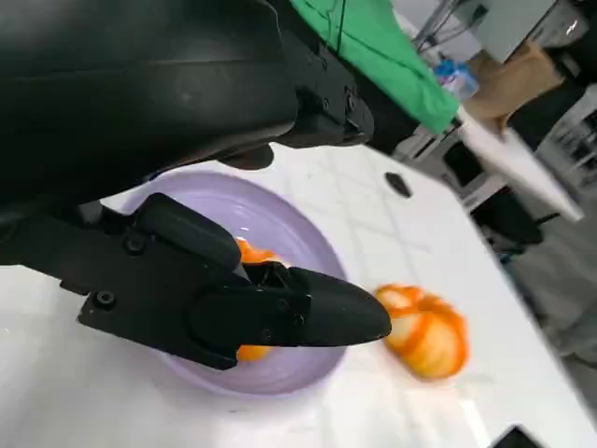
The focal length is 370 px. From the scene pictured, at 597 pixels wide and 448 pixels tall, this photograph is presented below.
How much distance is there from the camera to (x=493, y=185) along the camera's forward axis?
1099 millimetres

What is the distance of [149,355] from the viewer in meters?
0.228

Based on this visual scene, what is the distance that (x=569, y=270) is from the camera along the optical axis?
10.345 ft

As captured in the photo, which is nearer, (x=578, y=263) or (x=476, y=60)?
(x=476, y=60)

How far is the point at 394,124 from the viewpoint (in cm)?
81.6

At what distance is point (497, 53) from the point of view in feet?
3.441

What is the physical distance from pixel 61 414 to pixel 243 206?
0.703 ft

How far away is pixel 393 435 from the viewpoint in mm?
288

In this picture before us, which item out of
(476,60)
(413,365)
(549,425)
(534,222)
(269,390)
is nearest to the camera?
(269,390)

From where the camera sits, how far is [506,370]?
439mm

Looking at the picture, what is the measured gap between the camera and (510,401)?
402 millimetres

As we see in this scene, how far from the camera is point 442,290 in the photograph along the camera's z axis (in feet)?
1.569

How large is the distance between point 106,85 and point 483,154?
40.49 inches

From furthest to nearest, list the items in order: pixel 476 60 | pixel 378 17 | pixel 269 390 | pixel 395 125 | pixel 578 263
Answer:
pixel 578 263 → pixel 476 60 → pixel 378 17 → pixel 395 125 → pixel 269 390

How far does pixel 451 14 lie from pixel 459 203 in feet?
2.926

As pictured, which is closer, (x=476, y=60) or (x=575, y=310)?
(x=476, y=60)

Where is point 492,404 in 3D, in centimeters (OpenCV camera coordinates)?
(19.8, 18.9, 38.1)

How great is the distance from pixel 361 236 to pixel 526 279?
2498 mm

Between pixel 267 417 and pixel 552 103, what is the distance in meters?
1.866

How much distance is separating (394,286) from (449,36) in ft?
4.031

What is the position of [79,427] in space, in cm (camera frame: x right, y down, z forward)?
(-11.4, 10.4, 18.5)

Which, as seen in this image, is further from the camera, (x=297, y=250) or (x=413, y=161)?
(x=413, y=161)

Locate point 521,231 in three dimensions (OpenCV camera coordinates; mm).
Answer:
(901, 23, 1503)
